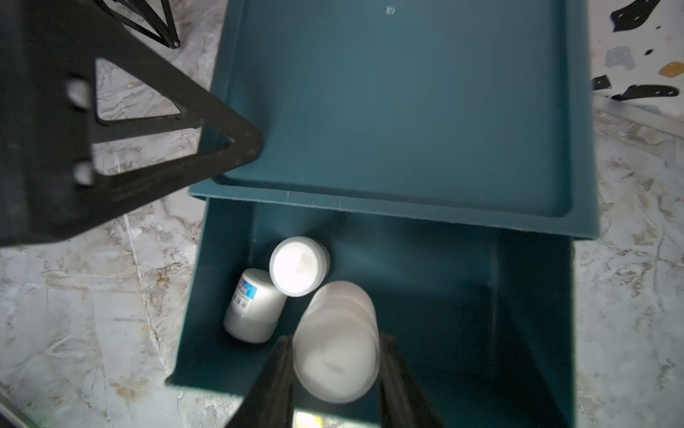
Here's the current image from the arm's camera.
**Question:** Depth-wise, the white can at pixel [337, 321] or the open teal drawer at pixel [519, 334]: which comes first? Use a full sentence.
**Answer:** Comparing the white can at pixel [337, 321] with the open teal drawer at pixel [519, 334], the nearer to the camera is the white can.

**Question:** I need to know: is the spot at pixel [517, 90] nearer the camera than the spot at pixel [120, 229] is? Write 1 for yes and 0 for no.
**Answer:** 1

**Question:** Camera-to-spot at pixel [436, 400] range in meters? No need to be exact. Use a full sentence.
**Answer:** The spot at pixel [436, 400] sits 0.12 metres from the camera.

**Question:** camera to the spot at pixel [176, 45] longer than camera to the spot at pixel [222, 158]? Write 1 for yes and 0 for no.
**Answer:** 1

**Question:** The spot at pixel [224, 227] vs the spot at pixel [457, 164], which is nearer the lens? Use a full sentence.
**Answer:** The nearer to the camera, of the spot at pixel [224, 227] and the spot at pixel [457, 164], is the spot at pixel [457, 164].

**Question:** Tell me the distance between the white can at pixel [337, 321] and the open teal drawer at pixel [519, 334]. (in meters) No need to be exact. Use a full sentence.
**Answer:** The distance separating the white can at pixel [337, 321] and the open teal drawer at pixel [519, 334] is roughly 0.12 metres.

